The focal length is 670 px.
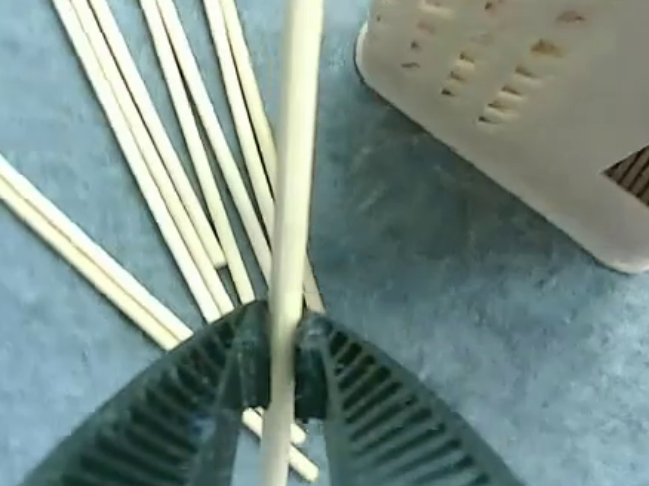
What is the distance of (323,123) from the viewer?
0.846ft

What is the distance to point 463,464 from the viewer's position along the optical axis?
90 millimetres

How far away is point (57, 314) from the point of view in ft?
0.81

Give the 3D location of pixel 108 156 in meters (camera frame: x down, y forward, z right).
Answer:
(-0.033, 0.255, -0.083)

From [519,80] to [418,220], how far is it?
0.265 ft

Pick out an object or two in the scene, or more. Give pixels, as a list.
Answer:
- held chopstick [305,65]

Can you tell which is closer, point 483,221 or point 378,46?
point 378,46

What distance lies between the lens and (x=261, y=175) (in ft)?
0.83

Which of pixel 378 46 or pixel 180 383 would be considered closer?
pixel 180 383

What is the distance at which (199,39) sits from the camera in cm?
26.0

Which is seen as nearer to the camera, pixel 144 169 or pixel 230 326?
pixel 230 326

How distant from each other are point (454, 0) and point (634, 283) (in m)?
0.14

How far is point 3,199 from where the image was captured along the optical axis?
0.818ft

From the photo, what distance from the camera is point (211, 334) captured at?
0.387ft

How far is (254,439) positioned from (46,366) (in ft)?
0.26

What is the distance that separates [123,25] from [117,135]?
45 mm

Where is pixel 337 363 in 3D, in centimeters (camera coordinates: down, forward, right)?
(2.0, 11.2, 0.2)

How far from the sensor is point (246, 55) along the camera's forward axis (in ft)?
0.84
